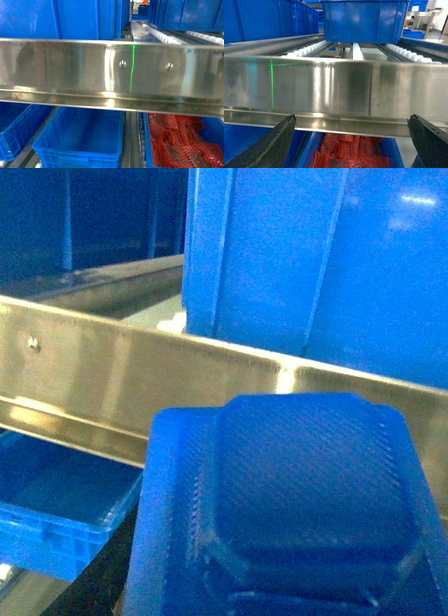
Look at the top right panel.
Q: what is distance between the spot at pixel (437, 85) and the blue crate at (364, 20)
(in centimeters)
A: 50.4 cm
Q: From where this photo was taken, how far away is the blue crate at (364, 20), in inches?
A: 23.1 in
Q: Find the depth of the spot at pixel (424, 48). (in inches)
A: 17.8 in
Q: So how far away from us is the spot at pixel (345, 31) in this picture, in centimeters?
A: 61.4 cm
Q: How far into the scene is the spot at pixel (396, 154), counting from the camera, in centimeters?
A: 52.2 cm
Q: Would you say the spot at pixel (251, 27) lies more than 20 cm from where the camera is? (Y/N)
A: Y
